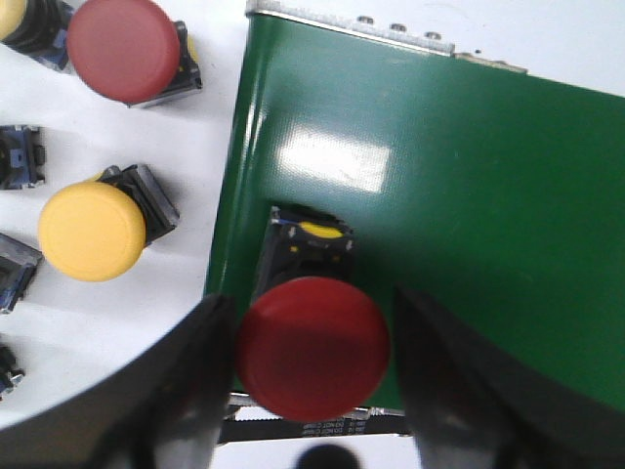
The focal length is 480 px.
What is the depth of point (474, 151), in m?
0.20
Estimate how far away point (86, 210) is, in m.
0.18
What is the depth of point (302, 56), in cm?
18.2
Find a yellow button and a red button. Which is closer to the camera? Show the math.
Yellow button: pixel (92, 225), depth ≈ 17.8 cm
Red button: pixel (313, 346), depth ≈ 11.7 cm
Compare the depths: 11.7 < 17.8
Closer: red button
